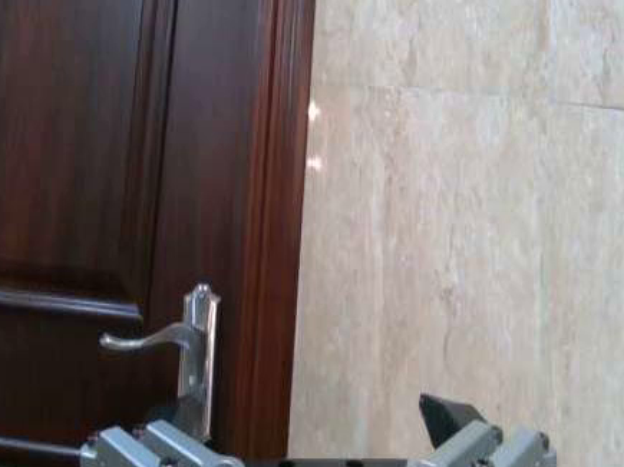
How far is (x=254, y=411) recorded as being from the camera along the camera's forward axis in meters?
0.439

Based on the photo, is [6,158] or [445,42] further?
[6,158]

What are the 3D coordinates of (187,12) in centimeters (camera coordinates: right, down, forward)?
(-16.5, -21.8, 60.9)

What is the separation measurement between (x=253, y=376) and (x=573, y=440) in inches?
12.32

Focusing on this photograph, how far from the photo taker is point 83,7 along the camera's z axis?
61.0 cm

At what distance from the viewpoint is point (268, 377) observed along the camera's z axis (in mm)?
442

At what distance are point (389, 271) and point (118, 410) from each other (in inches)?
13.73

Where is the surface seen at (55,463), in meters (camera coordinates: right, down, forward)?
(-0.313, 0.210, 0.541)

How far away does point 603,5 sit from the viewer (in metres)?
0.509

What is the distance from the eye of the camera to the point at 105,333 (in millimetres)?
557

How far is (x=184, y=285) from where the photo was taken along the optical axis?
1.866 ft

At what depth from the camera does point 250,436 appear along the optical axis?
43.7cm

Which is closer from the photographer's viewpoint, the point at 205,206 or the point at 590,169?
the point at 590,169

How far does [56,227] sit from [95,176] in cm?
6.9

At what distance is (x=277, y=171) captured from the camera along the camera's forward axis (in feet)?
1.541

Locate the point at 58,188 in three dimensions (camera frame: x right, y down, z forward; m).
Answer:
(-0.327, -0.044, 0.582)

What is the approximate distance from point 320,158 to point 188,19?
25.8cm

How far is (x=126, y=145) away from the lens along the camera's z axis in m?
0.589

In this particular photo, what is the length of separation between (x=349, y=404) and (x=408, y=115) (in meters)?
0.231

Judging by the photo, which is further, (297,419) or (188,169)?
(188,169)

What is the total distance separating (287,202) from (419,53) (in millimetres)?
186
